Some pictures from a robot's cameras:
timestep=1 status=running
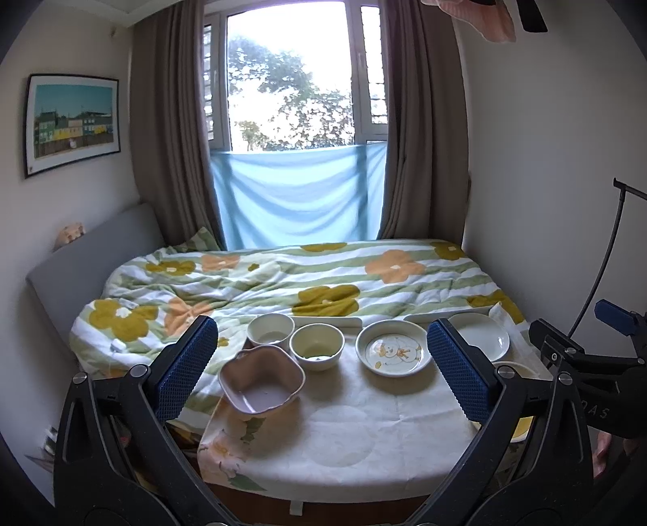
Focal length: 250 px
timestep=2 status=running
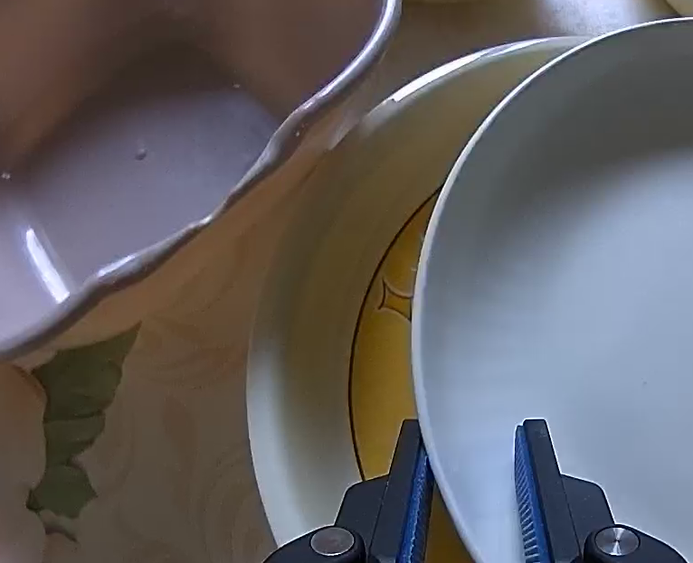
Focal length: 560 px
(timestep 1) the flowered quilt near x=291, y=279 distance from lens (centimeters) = 122.3
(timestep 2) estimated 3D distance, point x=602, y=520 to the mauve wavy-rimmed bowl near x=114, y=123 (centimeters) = 20.7
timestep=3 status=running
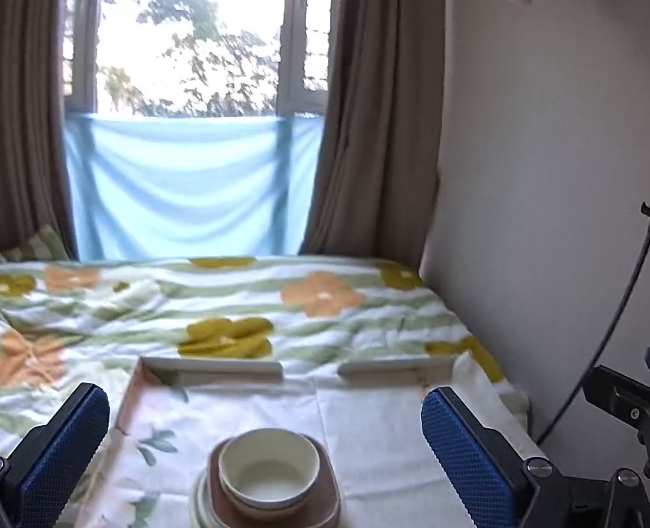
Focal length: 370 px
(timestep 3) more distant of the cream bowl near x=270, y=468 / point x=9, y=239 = point x=9, y=239
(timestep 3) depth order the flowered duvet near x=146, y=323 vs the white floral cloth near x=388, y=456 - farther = flowered duvet
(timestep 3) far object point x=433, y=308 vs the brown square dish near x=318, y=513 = point x=433, y=308
